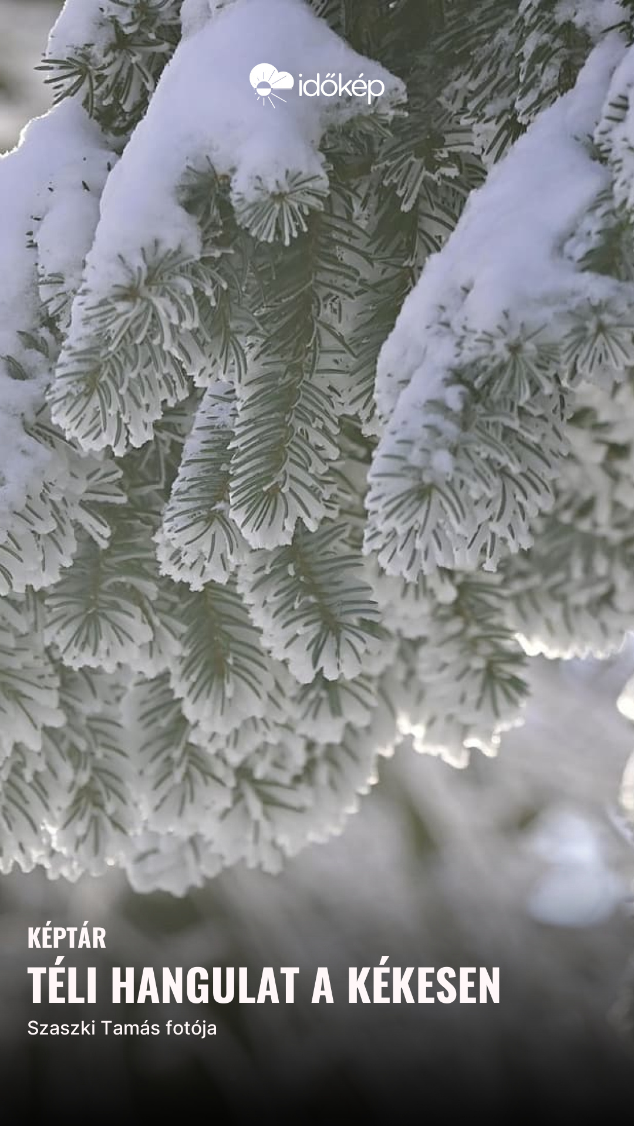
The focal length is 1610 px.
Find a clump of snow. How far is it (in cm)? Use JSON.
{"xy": [504, 247], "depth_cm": 68.9}
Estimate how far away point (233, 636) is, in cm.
91.3
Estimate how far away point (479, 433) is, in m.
0.682
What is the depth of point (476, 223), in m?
0.710
